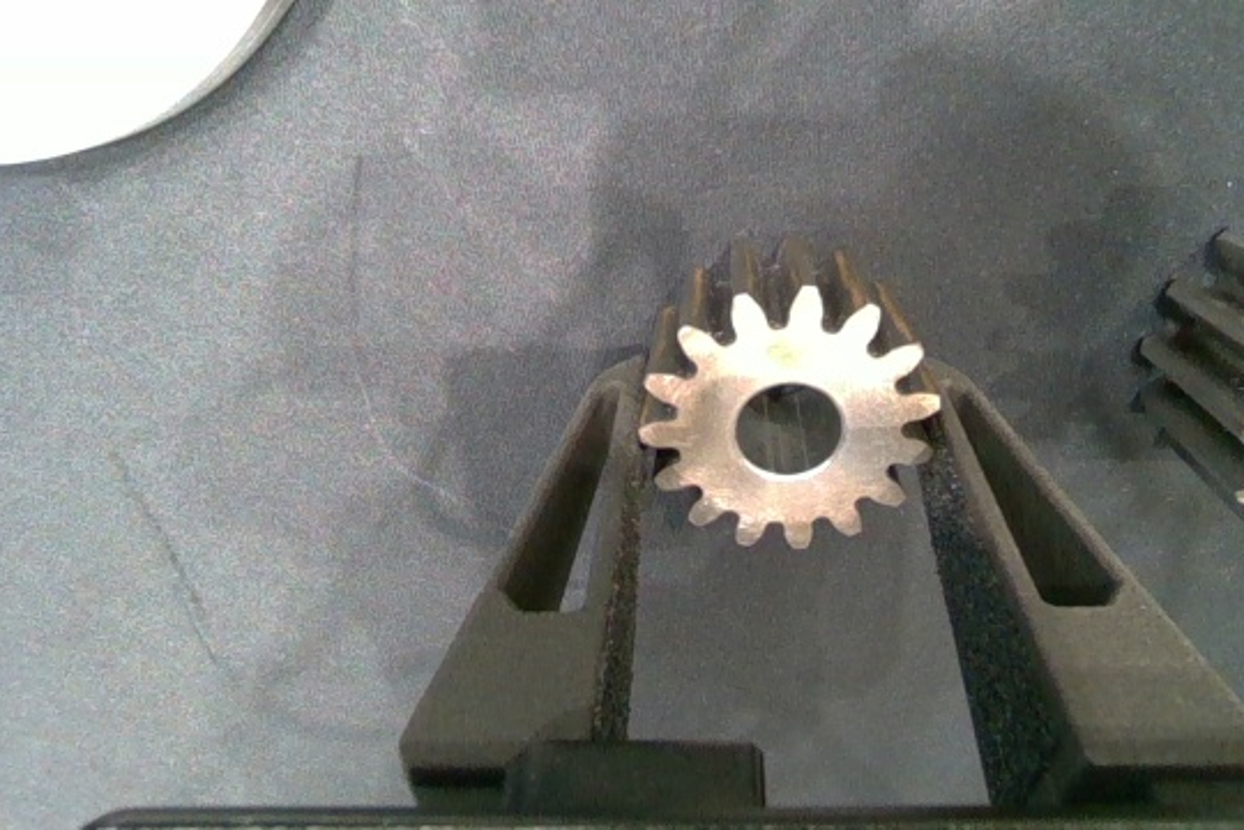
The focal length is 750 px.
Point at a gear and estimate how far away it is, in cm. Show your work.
Pixel: (795, 356)
Endpoints: (682, 487), (882, 317)
Size in pixels = sqrt((882 - 682)^2 + (487 - 317)^2) = 262 px
Actual size ≈ 3.6 cm
Depth = focal length * actual size / size in pixels = 750 * 3.6 / 262 = 10.3 cm
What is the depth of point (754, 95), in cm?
10.6
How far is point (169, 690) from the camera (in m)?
0.168
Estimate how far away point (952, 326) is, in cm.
12.3
